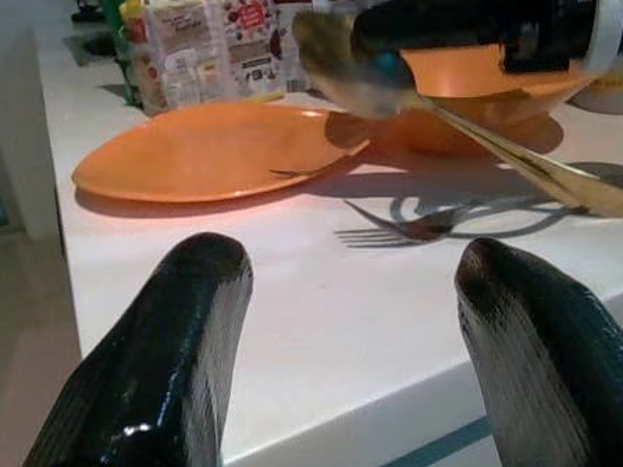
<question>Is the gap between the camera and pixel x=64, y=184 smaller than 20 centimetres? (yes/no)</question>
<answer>no</answer>
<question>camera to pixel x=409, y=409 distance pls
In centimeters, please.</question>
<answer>approx. 22.9 centimetres</answer>
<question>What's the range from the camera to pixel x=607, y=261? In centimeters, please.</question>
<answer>approx. 28.6 centimetres</answer>
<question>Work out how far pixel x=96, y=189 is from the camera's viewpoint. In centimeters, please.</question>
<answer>approx. 36.9 centimetres</answer>
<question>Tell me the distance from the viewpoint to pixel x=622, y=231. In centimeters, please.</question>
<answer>approx. 31.0 centimetres</answer>
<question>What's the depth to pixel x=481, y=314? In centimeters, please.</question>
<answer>approx. 9.4 centimetres</answer>
